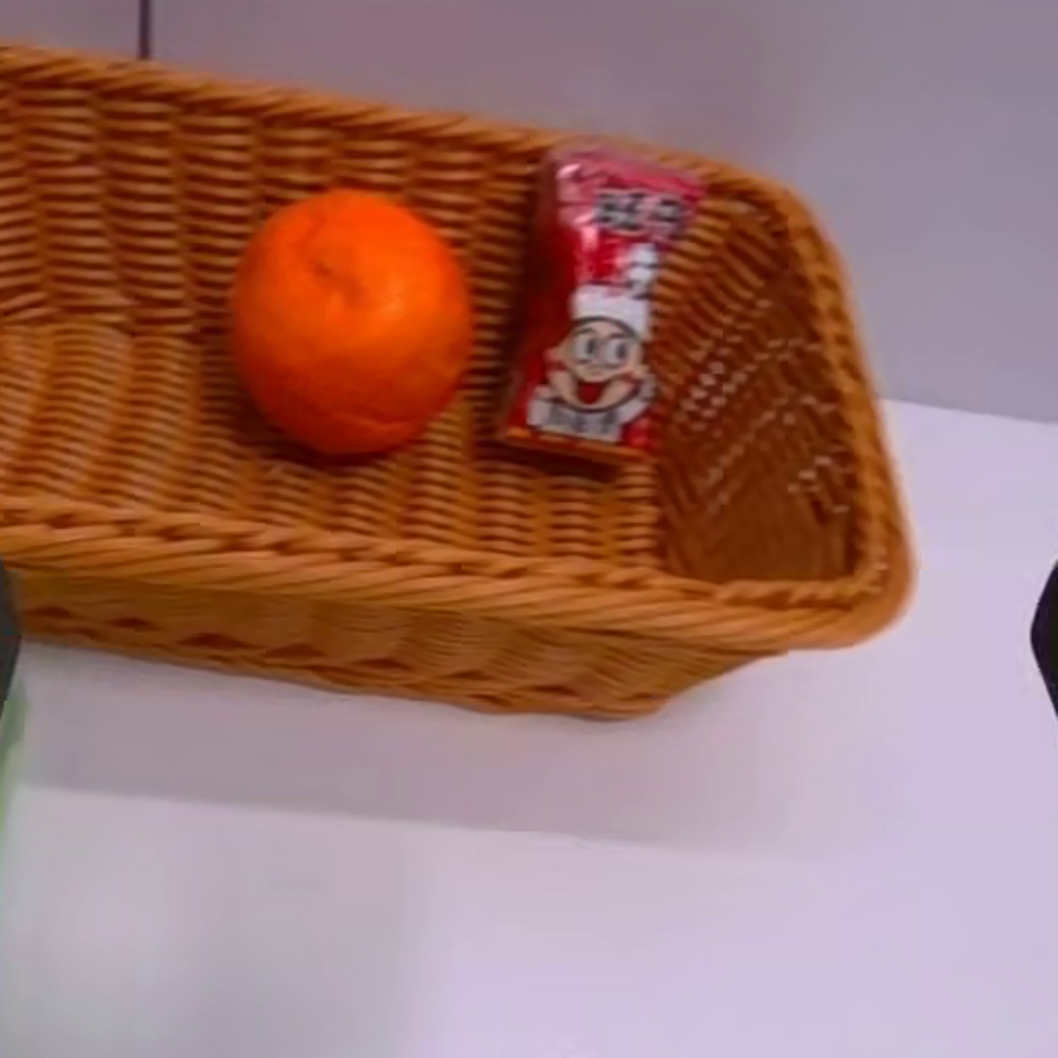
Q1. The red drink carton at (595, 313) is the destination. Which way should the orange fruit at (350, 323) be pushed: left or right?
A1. right

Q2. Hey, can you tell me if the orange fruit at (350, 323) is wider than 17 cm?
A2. no

